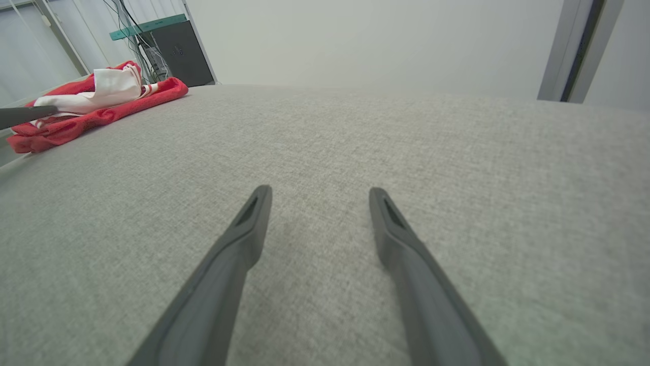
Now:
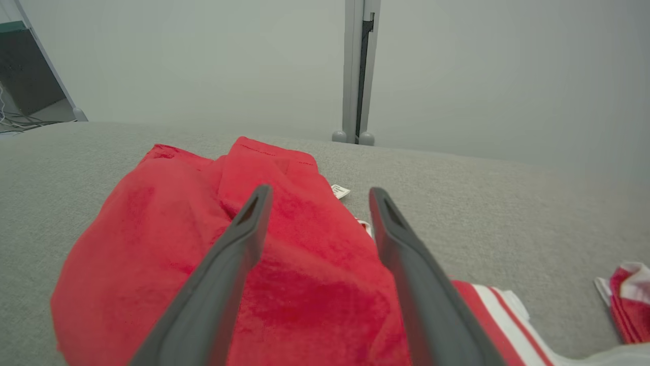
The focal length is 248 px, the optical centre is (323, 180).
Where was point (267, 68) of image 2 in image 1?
[428, 13]
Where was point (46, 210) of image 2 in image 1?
[158, 175]
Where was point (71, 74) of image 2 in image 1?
[216, 49]
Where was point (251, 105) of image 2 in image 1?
[396, 69]
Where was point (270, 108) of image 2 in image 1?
[422, 70]
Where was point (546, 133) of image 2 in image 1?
out of view
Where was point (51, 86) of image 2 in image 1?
[203, 70]
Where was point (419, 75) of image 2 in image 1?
out of view
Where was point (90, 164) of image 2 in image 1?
[220, 121]
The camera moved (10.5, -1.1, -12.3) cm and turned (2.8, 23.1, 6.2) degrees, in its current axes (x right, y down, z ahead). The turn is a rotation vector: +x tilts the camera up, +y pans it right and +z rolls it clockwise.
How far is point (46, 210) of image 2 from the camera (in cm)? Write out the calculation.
Match in image 1: (158, 175)
Lens distortion: too large to triangulate
Depth by eye ≈ 23.6 cm
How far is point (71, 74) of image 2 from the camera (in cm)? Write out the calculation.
Match in image 1: (216, 49)
Lens distortion: too large to triangulate
Depth by eye ≈ 77.6 cm
